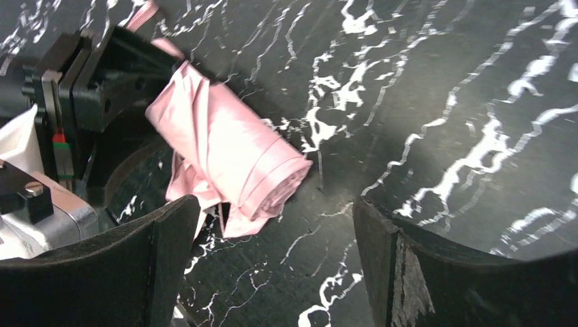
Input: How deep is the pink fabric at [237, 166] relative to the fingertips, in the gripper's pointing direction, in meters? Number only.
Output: 0.049
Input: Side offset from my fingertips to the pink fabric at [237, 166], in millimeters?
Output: left 27
